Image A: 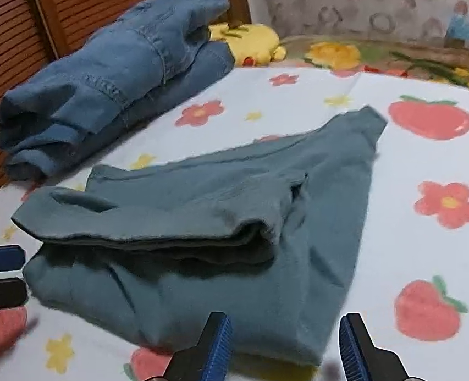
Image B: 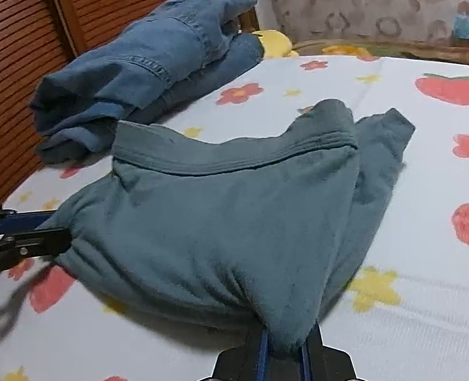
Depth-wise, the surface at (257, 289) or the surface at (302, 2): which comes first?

surface at (257, 289)

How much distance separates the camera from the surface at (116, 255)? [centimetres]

18.4

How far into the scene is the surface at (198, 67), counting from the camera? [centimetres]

36.8

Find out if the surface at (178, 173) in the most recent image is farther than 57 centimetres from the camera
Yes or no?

No

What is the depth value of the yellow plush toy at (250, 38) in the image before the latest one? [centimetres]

113.6

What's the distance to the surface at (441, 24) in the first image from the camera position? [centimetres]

155.8

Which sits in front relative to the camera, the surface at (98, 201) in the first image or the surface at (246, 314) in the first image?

surface at (246, 314) in the first image

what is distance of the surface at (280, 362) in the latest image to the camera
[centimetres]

13.0

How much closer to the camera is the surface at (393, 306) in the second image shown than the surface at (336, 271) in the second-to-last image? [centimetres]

2.1

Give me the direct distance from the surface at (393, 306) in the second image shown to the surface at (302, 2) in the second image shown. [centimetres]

237.8

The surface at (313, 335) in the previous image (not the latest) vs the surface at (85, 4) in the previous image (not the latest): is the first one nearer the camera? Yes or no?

Yes

